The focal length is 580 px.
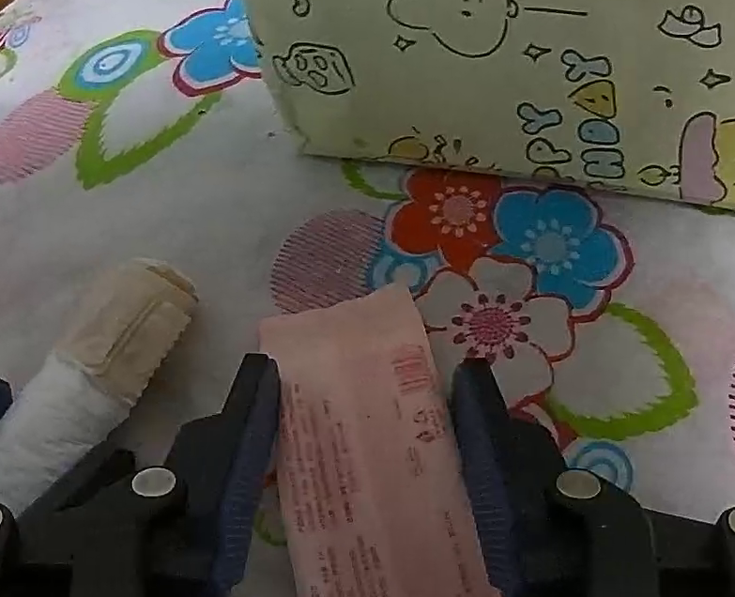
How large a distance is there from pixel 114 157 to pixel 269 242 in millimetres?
78

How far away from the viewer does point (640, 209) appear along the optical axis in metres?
0.152

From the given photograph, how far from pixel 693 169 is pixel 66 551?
160 millimetres

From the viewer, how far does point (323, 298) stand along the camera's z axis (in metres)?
0.147

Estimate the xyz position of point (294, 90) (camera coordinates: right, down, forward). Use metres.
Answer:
(-0.020, -0.056, 0.150)

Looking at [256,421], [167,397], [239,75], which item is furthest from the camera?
[239,75]

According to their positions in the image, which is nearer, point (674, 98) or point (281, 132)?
point (674, 98)

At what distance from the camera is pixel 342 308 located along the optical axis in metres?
0.139

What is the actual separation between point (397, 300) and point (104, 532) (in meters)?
0.088

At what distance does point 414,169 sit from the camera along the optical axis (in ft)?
0.554

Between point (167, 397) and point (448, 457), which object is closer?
point (448, 457)

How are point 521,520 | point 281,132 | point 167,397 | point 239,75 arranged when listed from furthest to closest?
point 239,75 > point 281,132 > point 167,397 > point 521,520

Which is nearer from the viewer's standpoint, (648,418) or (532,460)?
(532,460)

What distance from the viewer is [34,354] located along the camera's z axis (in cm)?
14.5

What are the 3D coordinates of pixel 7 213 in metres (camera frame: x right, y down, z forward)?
(-0.131, -0.027, 0.180)

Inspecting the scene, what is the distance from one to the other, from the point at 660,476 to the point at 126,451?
120 millimetres

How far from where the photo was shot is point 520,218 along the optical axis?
155mm

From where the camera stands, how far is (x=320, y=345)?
13.1 cm

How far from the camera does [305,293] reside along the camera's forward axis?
5.85 inches

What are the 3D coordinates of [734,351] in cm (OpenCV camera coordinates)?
(9.2, 1.6, 12.4)

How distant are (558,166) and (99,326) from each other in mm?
125

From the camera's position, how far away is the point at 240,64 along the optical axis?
0.696ft
